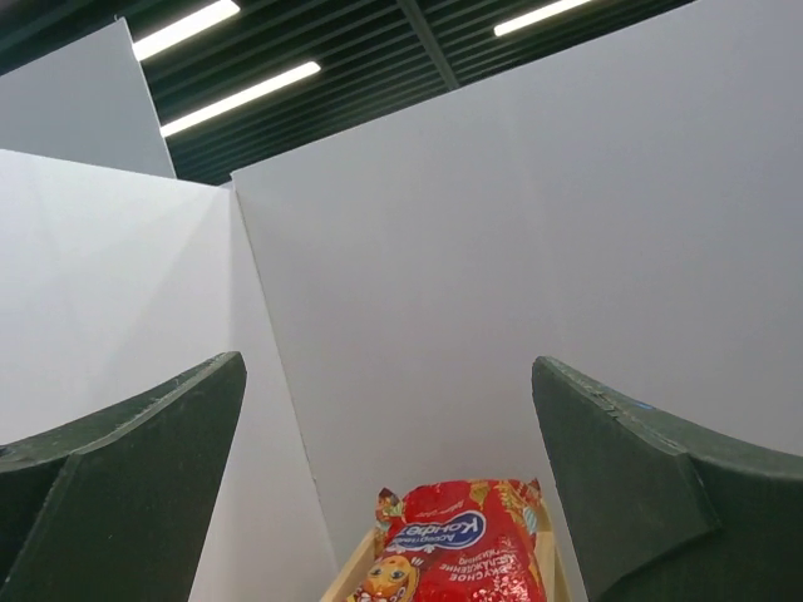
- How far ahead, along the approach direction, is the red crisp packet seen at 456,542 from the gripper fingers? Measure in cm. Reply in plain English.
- Moving straight along its axis, the tool tip reaches the level of the red crisp packet seen at 456,542 after 4.3 centimetres.
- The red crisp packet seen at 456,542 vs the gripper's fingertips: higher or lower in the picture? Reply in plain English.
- The red crisp packet seen at 456,542 is lower in the picture.
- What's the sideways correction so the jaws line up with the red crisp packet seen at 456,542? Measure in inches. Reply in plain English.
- Centering the tool tip on the red crisp packet seen at 456,542 calls for a sideways translation of 2.5 inches right.
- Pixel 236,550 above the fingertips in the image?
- No.
